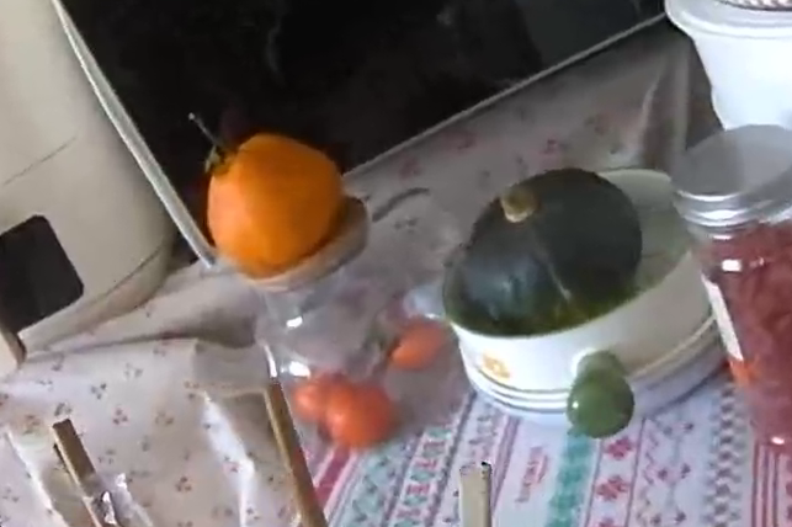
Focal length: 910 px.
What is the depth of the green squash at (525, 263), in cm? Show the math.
Real span: about 11.6 cm
Edges: (447, 301), (636, 212)
Span in the image = sqrt((636 - 447)^2 + (301 - 212)^2) = 209 px
Distance from the camera = focal length * real span / span in the image = 910 * 11.6 / 209 = 50.5 cm
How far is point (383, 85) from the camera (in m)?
0.59
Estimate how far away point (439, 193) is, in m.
0.63
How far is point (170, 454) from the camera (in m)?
0.66
